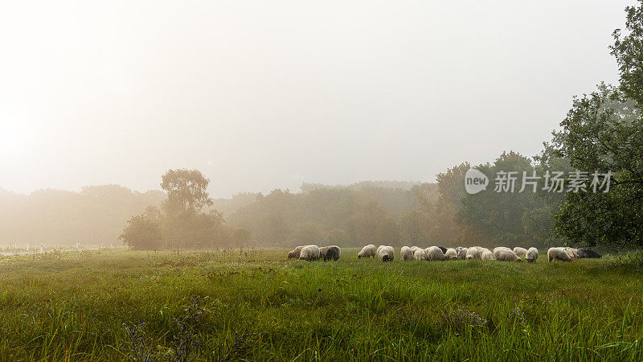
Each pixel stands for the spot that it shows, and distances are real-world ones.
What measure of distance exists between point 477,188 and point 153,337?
5230 centimetres

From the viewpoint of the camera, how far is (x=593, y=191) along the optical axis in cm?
1334

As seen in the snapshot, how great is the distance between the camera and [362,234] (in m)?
69.9

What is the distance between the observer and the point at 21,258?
2428cm

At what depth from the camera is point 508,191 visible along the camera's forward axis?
153ft

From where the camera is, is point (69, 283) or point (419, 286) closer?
point (419, 286)

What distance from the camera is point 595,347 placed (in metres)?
3.47

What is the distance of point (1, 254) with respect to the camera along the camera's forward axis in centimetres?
2875

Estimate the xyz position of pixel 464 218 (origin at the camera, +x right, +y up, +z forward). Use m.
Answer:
(22.57, -5.91, 46.81)

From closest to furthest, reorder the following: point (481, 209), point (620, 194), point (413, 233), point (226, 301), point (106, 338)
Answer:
point (106, 338) < point (226, 301) < point (620, 194) < point (481, 209) < point (413, 233)

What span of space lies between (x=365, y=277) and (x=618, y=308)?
17.7ft

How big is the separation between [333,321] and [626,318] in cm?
483

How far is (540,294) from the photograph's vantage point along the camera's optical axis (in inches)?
281

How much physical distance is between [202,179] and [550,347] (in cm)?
6604

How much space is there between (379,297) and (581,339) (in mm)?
3426

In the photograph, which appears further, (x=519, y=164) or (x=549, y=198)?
(x=519, y=164)

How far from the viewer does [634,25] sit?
586 inches

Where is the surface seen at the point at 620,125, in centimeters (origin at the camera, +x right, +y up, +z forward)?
(1356, 254, 1344)

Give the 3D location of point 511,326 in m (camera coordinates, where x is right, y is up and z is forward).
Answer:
(2.95, -2.25, 4.59)

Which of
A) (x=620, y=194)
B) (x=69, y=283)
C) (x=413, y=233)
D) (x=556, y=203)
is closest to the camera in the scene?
(x=69, y=283)

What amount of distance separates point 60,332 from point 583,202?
1823cm

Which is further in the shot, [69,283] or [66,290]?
[69,283]

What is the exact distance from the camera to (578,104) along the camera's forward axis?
48.6ft
